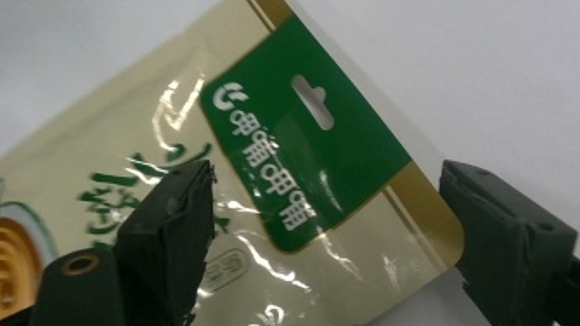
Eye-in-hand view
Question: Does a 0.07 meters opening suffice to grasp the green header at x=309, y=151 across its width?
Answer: Yes

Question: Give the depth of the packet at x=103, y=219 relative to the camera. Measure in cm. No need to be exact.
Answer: 13

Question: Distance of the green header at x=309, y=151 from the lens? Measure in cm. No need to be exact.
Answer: 12

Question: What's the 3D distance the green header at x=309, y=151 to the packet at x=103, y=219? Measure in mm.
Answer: 73

